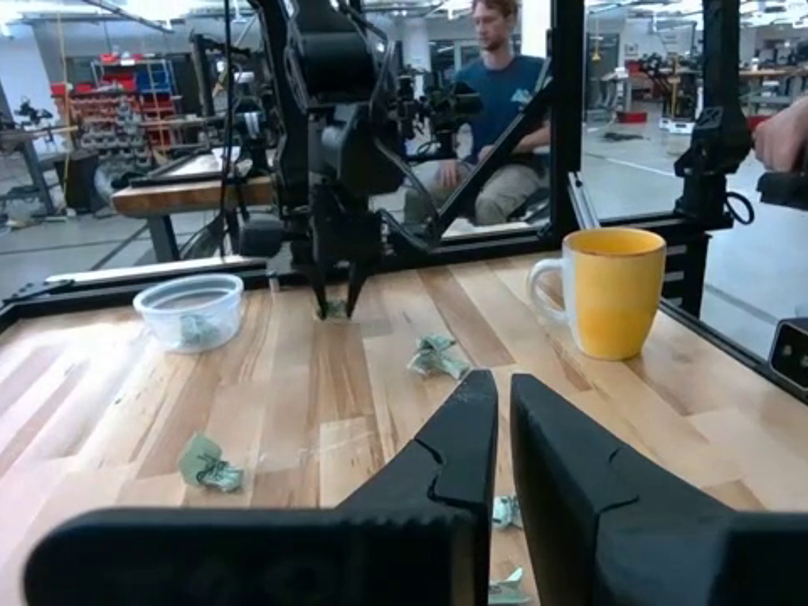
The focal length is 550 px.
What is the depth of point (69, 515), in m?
0.344
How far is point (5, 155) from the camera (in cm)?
412.4
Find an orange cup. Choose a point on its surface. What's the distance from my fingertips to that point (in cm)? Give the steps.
Where the fingertips would meet: at (509, 403), depth: about 11.0 cm
Orange cup: at (615, 292), depth: about 45.5 cm
Ahead = object depth - fingertip depth = 45.5 - 11.0 = 34.5 cm
Right of the fingertips: about 12.0 cm
Down from the fingertips: about -3.3 cm
Straight-line distance = sqrt(ahead^2 + right^2 + down^2) = sqrt(34.5^2 + 12.0^2 + (-3.3)^2) = 36.7 cm
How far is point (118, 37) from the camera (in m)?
3.697
